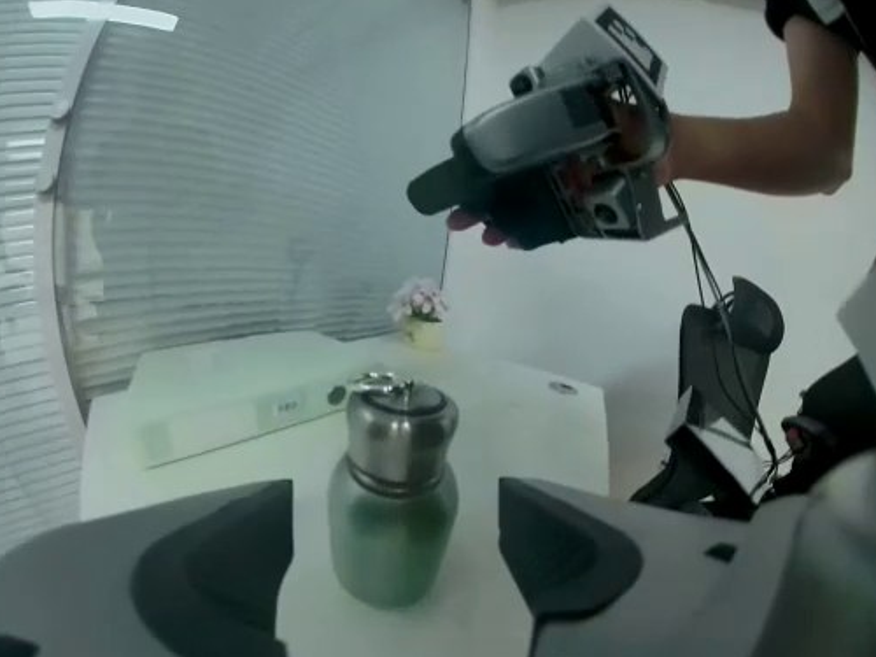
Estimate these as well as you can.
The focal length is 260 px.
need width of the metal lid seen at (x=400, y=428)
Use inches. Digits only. 1.7
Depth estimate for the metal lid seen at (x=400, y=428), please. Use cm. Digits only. 10.1
